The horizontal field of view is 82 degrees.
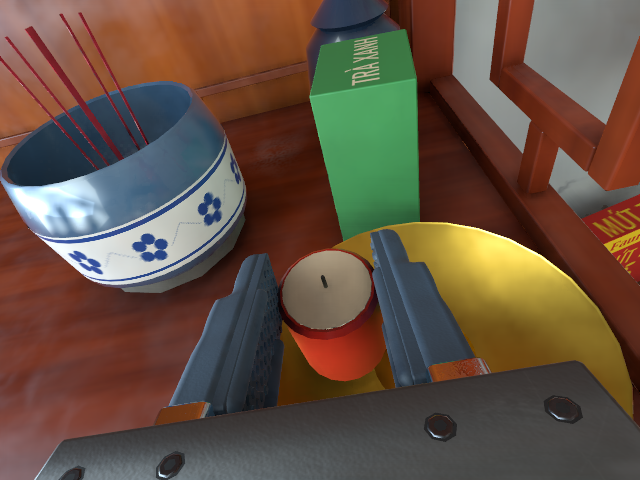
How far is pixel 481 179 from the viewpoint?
324 millimetres

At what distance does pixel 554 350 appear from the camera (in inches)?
6.92

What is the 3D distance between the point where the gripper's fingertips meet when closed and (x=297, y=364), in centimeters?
7.0

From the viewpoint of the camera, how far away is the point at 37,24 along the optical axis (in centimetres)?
41.5

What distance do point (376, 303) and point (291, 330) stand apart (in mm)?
34

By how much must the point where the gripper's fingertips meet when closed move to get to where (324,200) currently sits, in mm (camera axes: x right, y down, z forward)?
(2, -51, 196)

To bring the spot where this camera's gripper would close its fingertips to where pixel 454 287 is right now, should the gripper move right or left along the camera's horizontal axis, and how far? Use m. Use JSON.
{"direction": "right", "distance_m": 0.077}

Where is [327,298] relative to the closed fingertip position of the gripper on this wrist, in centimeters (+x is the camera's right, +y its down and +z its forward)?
(0.1, 0.9, -1.1)

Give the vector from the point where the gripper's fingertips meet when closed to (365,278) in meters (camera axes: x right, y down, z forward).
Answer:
(0.016, 0.002, -0.009)

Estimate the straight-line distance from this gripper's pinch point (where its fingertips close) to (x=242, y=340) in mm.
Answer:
59

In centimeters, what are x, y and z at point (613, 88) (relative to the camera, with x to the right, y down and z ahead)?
(44.2, -22.8, 55.5)

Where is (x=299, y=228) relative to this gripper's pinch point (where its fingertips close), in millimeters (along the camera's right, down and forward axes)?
(-20, -23, 176)

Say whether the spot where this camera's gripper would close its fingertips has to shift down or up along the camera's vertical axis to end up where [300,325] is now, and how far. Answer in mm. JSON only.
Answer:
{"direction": "down", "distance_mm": 19}

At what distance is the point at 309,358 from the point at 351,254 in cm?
4.9

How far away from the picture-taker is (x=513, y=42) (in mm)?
263

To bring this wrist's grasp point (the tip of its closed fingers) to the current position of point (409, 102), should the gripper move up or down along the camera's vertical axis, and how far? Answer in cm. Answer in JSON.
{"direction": "up", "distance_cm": 9.1}

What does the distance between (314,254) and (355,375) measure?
0.191 ft

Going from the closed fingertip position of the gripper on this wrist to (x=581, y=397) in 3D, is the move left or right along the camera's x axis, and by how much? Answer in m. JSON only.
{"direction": "right", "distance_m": 0.037}

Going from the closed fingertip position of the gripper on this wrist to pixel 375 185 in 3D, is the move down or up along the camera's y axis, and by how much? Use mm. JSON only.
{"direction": "up", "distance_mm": 50}

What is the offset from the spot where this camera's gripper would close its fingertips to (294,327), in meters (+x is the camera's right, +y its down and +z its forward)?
(-0.012, 0.020, -0.014)
